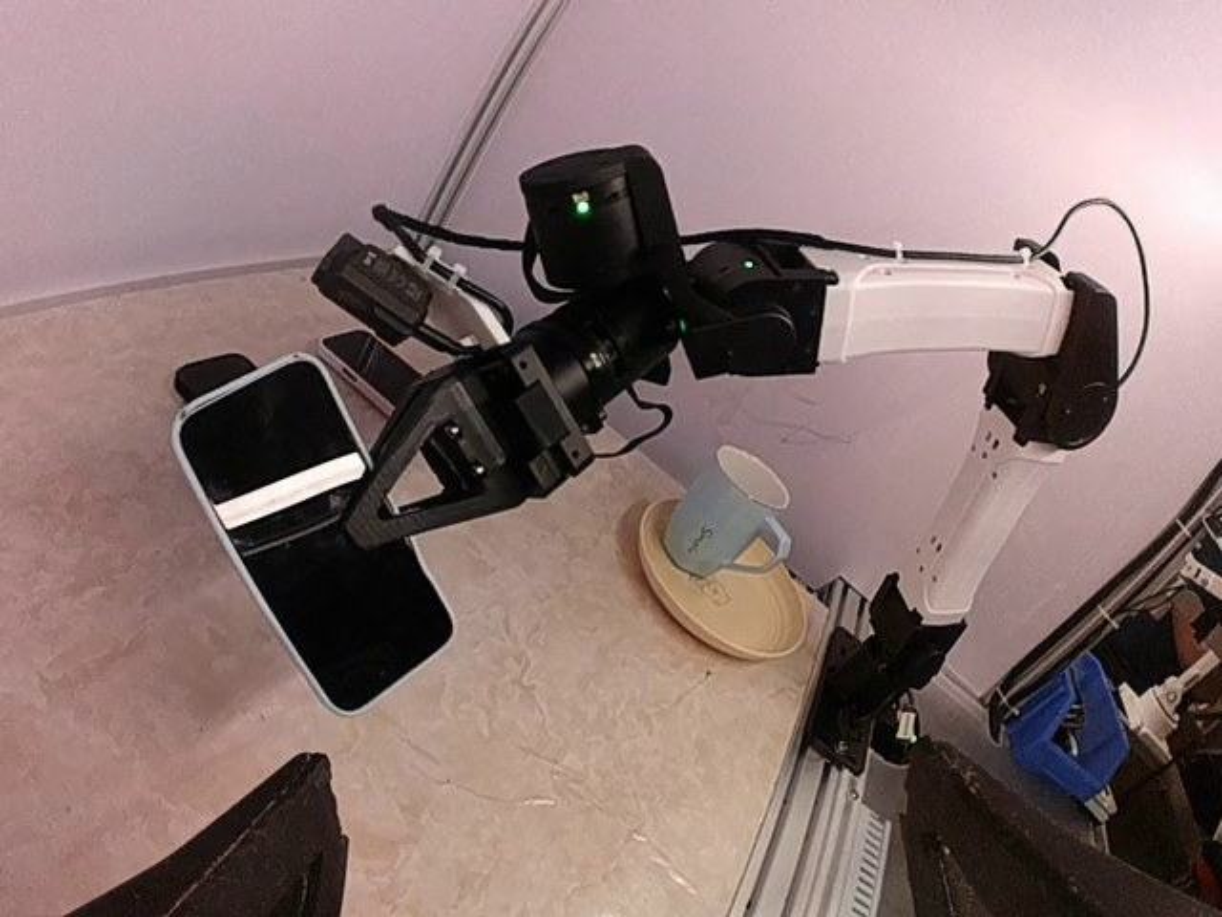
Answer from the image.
The real width of the pale blue mug at (736, 497) is roughly 0.11 m.
As for the phone at (273, 457) and the pale blue mug at (736, 497), the farther away is the pale blue mug.
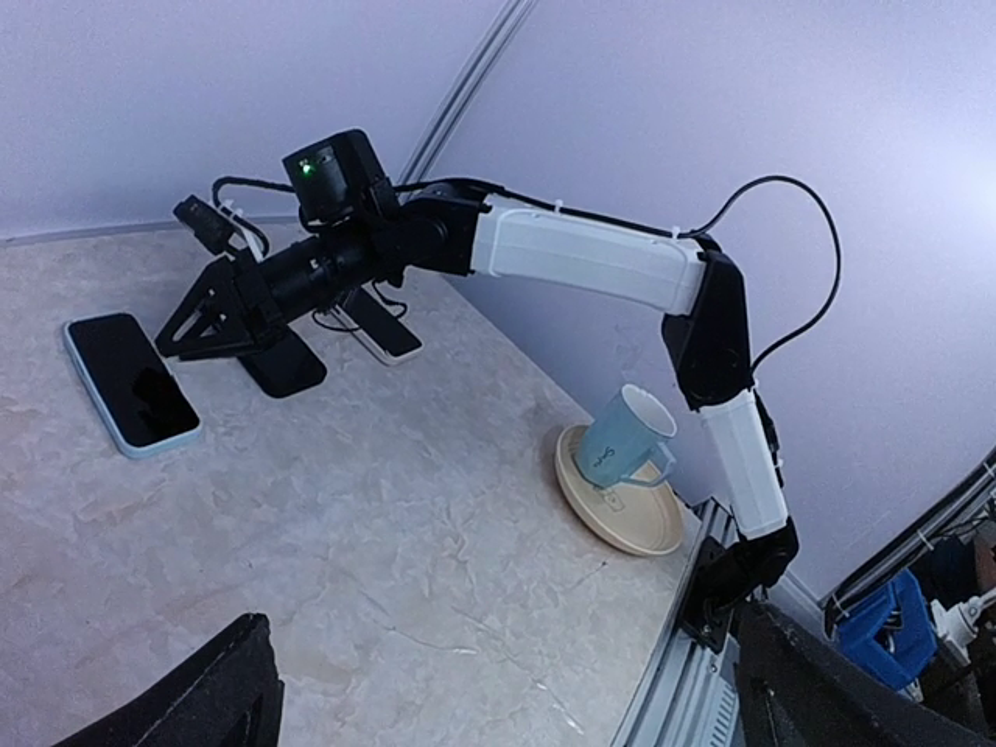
As for the light blue phone case at (136, 452) and the pale blue mug at (627, 434), the farther away is the pale blue mug.
